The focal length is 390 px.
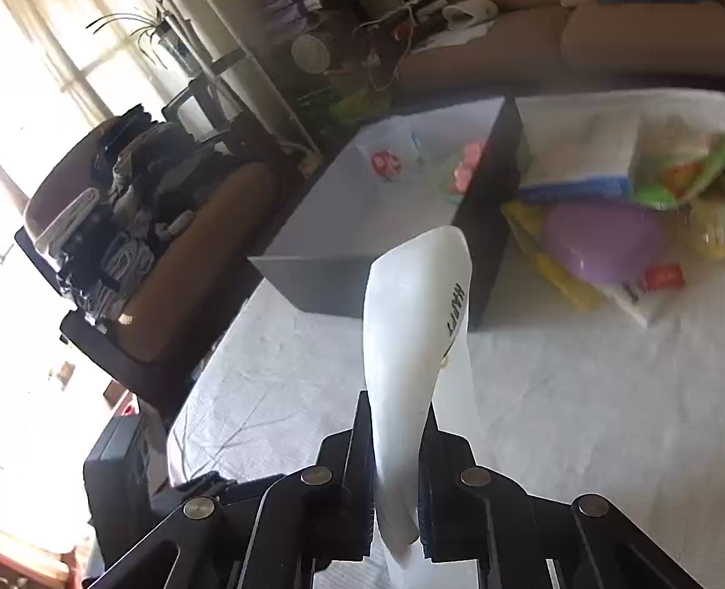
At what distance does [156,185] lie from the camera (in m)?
1.031

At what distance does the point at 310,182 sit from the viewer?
21.61 inches

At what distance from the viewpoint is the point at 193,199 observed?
1063 mm

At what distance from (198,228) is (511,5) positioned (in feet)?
4.653

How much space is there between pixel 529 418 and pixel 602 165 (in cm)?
25.6

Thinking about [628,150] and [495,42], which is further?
[495,42]

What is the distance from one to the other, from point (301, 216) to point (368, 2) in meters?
1.764

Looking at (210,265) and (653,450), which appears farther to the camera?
(210,265)

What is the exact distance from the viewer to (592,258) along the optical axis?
0.295 m

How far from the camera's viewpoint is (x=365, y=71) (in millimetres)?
1357

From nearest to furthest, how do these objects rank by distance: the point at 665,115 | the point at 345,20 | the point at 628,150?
the point at 628,150 < the point at 665,115 < the point at 345,20

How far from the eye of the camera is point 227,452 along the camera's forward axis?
0.440m

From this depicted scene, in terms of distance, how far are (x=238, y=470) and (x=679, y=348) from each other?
0.482 m

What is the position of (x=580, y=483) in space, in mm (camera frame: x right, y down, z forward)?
(162, 144, 230)

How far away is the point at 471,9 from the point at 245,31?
3.692 ft

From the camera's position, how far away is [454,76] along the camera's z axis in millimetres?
1066

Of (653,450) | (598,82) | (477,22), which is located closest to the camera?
(653,450)

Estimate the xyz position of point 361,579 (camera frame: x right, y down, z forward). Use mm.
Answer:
(-6, 242, 261)

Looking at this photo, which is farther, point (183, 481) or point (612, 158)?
point (183, 481)

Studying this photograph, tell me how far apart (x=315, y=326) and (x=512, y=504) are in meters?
0.447

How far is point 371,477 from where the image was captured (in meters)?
0.084

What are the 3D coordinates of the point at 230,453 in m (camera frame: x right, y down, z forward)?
(-0.169, 0.198, 0.436)

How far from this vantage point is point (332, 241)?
0.574 m
